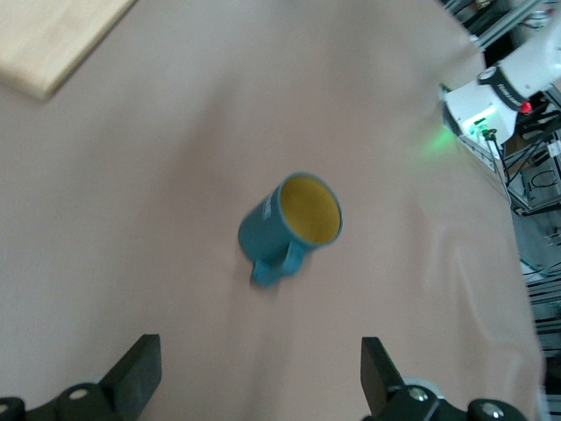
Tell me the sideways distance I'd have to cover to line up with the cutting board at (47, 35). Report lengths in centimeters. 23.3 centimetres left
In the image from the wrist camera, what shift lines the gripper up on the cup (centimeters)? 0.9 centimetres right and 4.8 centimetres up
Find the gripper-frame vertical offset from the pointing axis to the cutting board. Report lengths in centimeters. 23.0 centimetres up
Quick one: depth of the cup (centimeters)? 31.8 centimetres
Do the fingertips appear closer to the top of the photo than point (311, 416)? yes
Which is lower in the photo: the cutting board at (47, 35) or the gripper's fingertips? the gripper's fingertips
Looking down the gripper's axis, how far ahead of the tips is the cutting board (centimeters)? 20.5 centimetres
